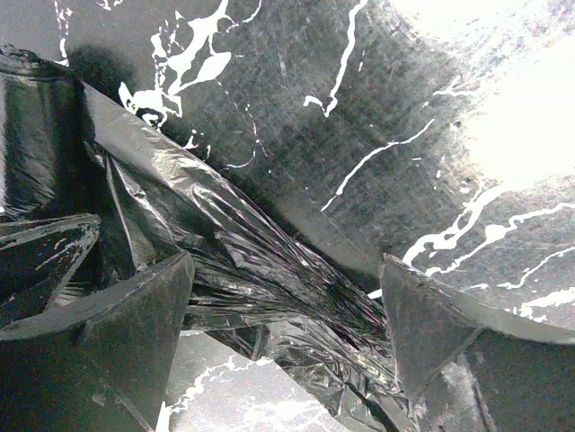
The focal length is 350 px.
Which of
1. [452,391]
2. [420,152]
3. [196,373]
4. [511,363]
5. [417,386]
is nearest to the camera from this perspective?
[511,363]

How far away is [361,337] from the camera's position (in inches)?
6.64

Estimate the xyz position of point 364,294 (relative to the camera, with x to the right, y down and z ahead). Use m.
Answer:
(0.035, 0.035, 0.161)

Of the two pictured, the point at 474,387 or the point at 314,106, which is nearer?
the point at 474,387

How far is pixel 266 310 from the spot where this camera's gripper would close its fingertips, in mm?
37

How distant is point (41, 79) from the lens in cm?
12.5

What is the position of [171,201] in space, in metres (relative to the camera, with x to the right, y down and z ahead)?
(-0.053, -0.008, 0.157)

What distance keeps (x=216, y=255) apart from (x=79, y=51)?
0.103 m

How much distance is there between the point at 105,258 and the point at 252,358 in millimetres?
96

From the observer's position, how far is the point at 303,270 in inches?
6.31

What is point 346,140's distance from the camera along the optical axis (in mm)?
133

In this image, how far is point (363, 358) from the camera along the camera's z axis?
0.573ft

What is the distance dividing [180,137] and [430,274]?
12.2 cm

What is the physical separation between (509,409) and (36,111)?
166mm

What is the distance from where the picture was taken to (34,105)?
0.126 metres

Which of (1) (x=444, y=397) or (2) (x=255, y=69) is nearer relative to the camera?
(1) (x=444, y=397)

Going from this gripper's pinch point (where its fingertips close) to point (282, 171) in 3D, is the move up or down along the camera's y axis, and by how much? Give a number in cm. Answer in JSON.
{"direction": "up", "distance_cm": 3.9}

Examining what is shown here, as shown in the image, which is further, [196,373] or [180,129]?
[196,373]

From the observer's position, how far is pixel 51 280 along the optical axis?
0.152 meters

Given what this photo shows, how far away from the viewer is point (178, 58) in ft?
0.440

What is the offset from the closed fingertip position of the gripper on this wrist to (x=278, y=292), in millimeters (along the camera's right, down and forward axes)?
(-3, 16, 19)

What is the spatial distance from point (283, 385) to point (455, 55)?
184 millimetres

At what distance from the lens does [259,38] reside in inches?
4.90

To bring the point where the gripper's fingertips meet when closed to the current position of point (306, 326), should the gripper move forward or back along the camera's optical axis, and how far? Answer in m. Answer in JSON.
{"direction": "forward", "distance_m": 0.024}

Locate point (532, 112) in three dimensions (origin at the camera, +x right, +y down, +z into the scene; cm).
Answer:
(8.1, -3.6, 11.5)

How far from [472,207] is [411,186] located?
24 mm

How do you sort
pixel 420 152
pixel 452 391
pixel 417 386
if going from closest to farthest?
pixel 452 391, pixel 417 386, pixel 420 152
